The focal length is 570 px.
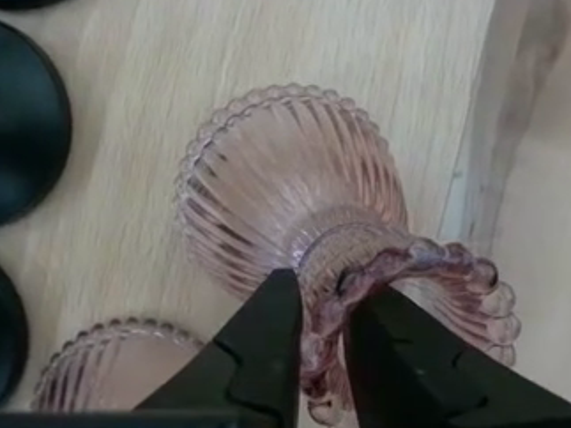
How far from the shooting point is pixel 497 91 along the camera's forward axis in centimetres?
23.0

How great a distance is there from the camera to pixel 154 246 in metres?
0.186

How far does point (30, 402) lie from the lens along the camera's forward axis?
0.620 ft

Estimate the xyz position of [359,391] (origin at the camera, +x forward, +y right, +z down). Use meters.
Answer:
(0.092, 0.012, 0.028)

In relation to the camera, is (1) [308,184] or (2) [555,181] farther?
(2) [555,181]

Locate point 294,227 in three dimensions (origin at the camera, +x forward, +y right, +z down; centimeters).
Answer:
(13.0, 0.2, 0.3)

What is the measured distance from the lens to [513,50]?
0.750 feet

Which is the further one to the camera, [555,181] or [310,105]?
[555,181]

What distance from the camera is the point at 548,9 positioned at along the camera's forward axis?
22.8 cm

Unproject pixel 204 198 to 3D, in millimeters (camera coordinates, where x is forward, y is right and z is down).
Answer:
(148, -21, -4)

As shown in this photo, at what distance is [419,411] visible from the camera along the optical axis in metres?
0.065

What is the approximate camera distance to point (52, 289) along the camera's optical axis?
18.6 centimetres

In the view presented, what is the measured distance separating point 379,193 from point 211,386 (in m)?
0.087

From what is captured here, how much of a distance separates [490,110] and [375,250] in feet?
0.501

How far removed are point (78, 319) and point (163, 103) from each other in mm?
76

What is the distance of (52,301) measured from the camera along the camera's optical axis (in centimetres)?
18.6

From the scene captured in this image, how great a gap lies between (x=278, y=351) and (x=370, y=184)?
0.075 m

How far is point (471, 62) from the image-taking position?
0.605ft

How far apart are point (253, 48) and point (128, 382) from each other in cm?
11.7

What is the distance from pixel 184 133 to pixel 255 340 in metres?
0.119
